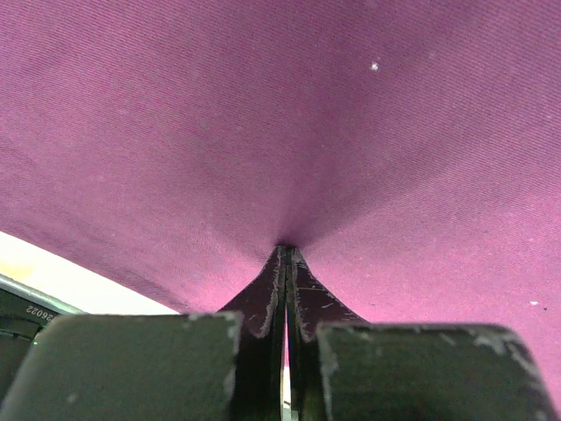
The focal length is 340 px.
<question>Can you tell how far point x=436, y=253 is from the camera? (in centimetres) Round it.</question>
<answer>Approximately 14 cm.</answer>
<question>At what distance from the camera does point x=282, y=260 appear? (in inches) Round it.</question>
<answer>I'd say 5 in.</answer>
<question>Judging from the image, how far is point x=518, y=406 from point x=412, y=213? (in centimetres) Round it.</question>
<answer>Around 10 cm.</answer>
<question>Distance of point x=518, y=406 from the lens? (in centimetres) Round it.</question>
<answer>3 cm from the camera.</answer>
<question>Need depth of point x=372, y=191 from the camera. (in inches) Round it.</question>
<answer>I'd say 5 in.</answer>
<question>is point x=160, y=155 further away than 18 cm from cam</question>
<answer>No</answer>
